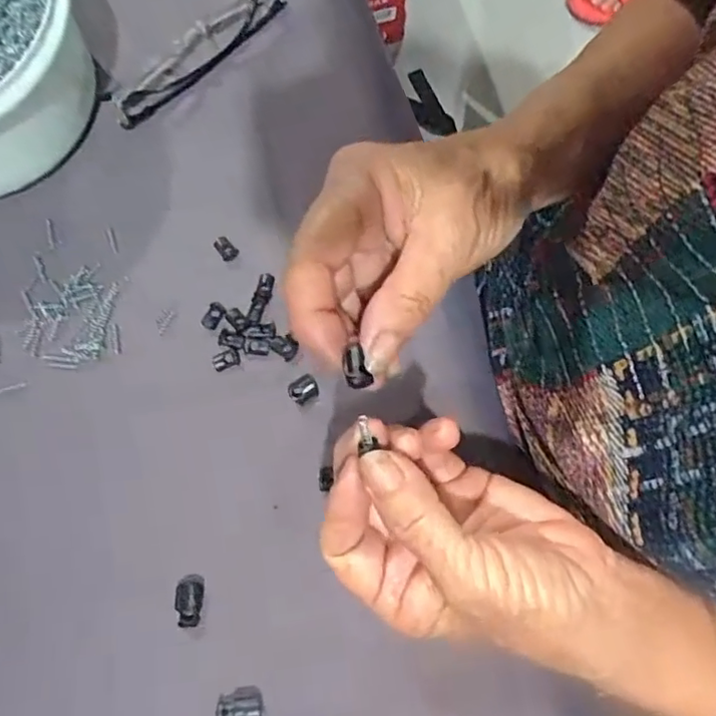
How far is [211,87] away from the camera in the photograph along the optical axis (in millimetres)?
384

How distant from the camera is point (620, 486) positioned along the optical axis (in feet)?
0.872

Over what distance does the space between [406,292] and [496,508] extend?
0.327 ft

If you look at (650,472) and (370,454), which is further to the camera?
(650,472)

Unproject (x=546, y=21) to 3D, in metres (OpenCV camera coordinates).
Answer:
(0.336, -0.601, 1.097)

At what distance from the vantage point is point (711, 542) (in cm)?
21.6

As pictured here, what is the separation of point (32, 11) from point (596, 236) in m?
0.343

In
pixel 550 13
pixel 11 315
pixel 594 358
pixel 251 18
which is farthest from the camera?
pixel 550 13

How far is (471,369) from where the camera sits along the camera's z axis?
1.076 ft

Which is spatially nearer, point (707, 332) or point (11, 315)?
point (707, 332)

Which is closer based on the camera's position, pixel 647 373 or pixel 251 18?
pixel 647 373

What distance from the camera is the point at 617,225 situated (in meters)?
0.259

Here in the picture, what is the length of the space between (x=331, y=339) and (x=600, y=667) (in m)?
0.152

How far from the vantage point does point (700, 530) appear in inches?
8.60

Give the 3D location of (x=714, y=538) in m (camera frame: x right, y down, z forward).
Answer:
(0.124, 0.063, 0.214)

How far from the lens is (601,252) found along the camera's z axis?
0.904 ft

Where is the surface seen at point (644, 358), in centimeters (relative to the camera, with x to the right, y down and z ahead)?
(12.4, 0.0, 26.6)

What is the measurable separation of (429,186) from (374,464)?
4.04 inches

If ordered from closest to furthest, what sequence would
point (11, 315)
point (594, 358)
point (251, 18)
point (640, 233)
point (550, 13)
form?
point (640, 233) < point (594, 358) < point (11, 315) < point (251, 18) < point (550, 13)

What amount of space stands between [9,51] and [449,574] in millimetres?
373

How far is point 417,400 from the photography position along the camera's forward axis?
0.329 m

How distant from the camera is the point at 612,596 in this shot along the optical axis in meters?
0.225

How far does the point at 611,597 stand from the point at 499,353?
0.546ft
